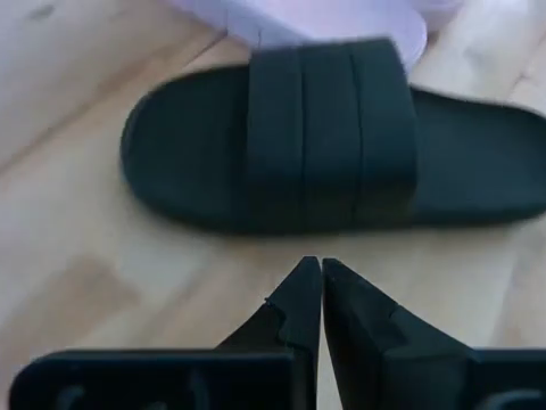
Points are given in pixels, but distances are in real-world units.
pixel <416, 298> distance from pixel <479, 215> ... 2 inches
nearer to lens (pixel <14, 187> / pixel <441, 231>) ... Pixel <14, 187>
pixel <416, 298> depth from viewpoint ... 7 inches
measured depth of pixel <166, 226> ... 7 inches
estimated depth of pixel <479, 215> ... 7 inches
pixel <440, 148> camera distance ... 8 inches
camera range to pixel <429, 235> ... 8 inches
